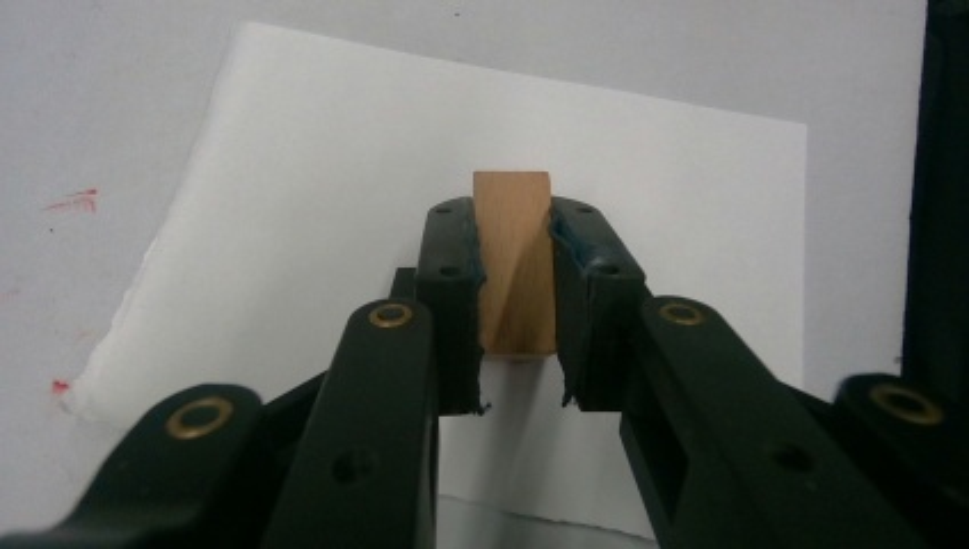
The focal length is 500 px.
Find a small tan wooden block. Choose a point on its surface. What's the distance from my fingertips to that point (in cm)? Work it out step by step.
Where the fingertips would meet: at (506, 253), depth ~ 10.8 cm
Small tan wooden block: at (513, 193), depth ~ 10.4 cm
Ahead = object depth - fingertip depth = 10.4 - 10.8 = -0.4 cm
Right of the fingertips ~ 0.1 cm
Down from the fingertips ~ -1.2 cm
Total distance = sqrt(ahead**2 + right**2 + down**2) = sqrt((-0.4)**2 + 0.1**2 + (-1.2)**2) = 1.3 cm
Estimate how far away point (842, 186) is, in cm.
12.4
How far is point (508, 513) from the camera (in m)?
0.10
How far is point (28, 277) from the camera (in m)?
0.11
